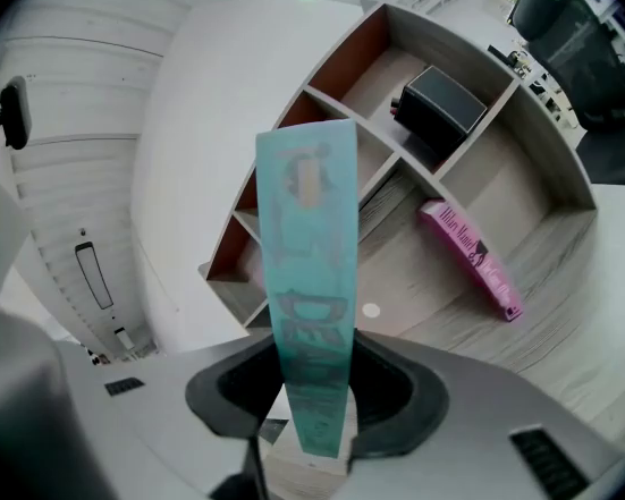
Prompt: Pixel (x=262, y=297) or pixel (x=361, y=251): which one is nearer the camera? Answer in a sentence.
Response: That's pixel (x=361, y=251).

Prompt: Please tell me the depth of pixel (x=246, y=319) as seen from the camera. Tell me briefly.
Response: About 53.6 cm from the camera.

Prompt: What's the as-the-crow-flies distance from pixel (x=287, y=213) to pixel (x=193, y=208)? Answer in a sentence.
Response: The distance is about 84.2 cm.

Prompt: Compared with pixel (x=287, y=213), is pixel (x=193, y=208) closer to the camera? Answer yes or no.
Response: no

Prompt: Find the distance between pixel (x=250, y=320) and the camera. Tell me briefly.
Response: Maybe 49.3 cm.

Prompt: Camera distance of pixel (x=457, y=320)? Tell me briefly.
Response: Depth: 29.5 cm.

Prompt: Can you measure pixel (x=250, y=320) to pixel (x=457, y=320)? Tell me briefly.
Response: Somewhere around 55.2 cm.

